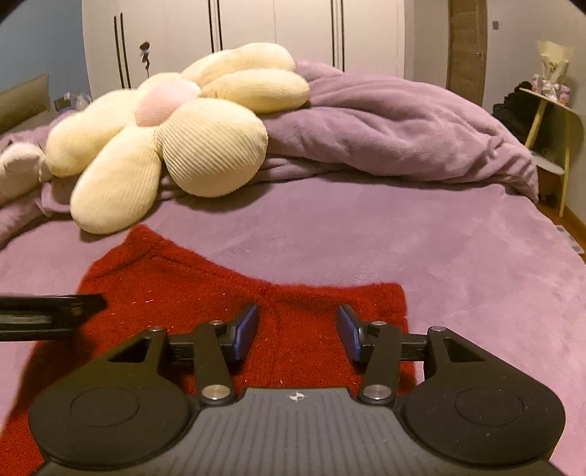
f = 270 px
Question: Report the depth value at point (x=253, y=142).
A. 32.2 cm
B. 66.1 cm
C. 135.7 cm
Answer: A. 32.2 cm

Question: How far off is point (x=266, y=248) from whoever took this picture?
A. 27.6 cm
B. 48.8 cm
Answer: A. 27.6 cm

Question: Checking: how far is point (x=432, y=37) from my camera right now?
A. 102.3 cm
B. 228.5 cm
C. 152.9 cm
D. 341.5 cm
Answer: B. 228.5 cm

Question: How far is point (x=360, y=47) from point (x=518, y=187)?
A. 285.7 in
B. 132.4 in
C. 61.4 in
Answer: C. 61.4 in

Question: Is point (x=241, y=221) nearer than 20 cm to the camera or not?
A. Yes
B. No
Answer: B. No

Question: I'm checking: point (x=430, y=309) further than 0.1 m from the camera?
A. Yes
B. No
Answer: A. Yes

